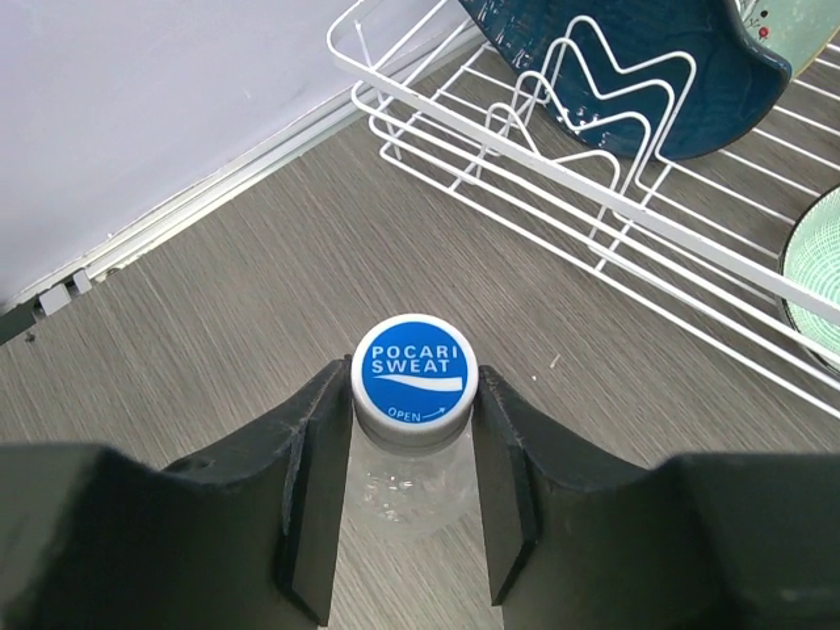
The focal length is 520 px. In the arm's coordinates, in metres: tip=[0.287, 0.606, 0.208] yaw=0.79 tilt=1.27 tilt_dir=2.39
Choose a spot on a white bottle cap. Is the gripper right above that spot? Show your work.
White bottle cap: at (415, 366)
Where the gripper would land: (412, 376)
Error right in the picture ~ 0.004 m
Error up in the picture ~ -0.005 m
Picture right, in the arm's axes = (cos(yaw), sin(yaw)) = (cos(0.79), sin(0.79)) = (0.704, 0.710)
Picture up, in the arm's axes = (-sin(yaw), cos(yaw)) = (-0.710, 0.704)
Move = error right * picture right + error up * picture up = 0.004 * (0.704, 0.710) + (-0.005) * (-0.710, 0.704) = (0.006, -0.001) m
Goal = tip + move = (0.287, 0.606) + (0.006, -0.001) = (0.293, 0.605) m
Length of the move = sqrt(0.006**2 + (-0.001)**2) = 0.006 m
Lined up (within 0.02 m)? 0.006 < 0.02, so yes
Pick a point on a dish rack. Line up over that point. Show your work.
Dish rack: at (722, 263)
Where the gripper would land: (412, 376)
Error right in the picture ~ 0.126 m
Error up in the picture ~ 0.063 m
Picture right, in the arm's axes = (cos(yaw), sin(yaw)) = (cos(0.79), sin(0.79)) = (0.704, 0.710)
Picture up, in the arm's axes = (-sin(yaw), cos(yaw)) = (-0.710, 0.704)
Move = error right * picture right + error up * picture up = 0.126 * (0.704, 0.710) + 0.063 * (-0.710, 0.704) = (0.044, 0.134) m
Goal = tip + move = (0.287, 0.606) + (0.044, 0.134) = (0.331, 0.740) m
Length of the move = sqrt(0.044**2 + 0.134**2) = 0.141 m
Lined up before the move (within 0.02 m)? 0.141 >= 0.02, so no
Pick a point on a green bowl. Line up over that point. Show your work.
Green bowl: at (809, 261)
Where the gripper would land: (412, 376)
Error right in the picture ~ 0.198 m
Error up in the picture ~ 0.087 m
Picture right, in the arm's axes = (cos(yaw), sin(yaw)) = (cos(0.79), sin(0.79)) = (0.704, 0.710)
Picture up, in the arm's axes = (-sin(yaw), cos(yaw)) = (-0.710, 0.704)
Move = error right * picture right + error up * picture up = 0.198 * (0.704, 0.710) + 0.087 * (-0.710, 0.704) = (0.078, 0.202) m
Goal = tip + move = (0.287, 0.606) + (0.078, 0.202) = (0.365, 0.808) m
Length of the move = sqrt(0.078**2 + 0.202**2) = 0.217 m
Lined up before the move (within 0.02 m)? 0.217 >= 0.02, so no
